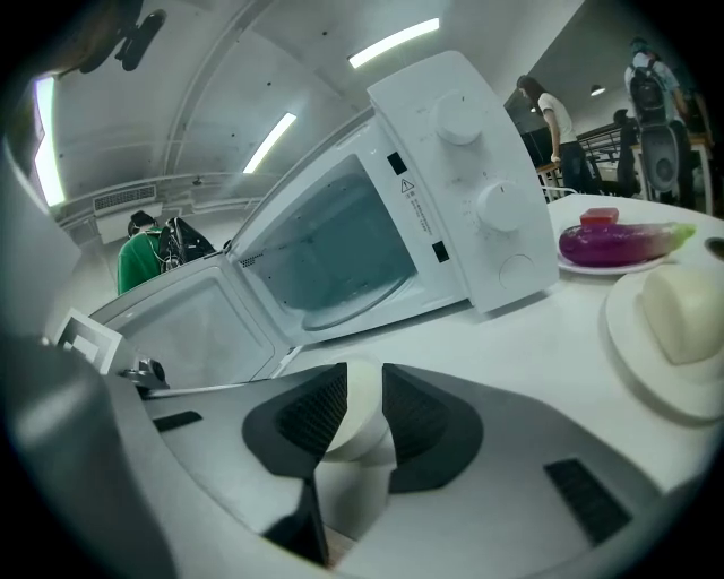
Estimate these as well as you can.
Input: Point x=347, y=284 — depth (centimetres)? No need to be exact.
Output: 44 centimetres
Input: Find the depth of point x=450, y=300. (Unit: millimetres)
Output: 189 millimetres
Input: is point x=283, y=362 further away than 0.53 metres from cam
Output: No
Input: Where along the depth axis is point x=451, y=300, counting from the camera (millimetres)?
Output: 189 millimetres
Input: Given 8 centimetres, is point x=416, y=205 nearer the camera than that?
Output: No
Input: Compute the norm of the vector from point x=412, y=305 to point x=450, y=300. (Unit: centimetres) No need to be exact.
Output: 5 centimetres
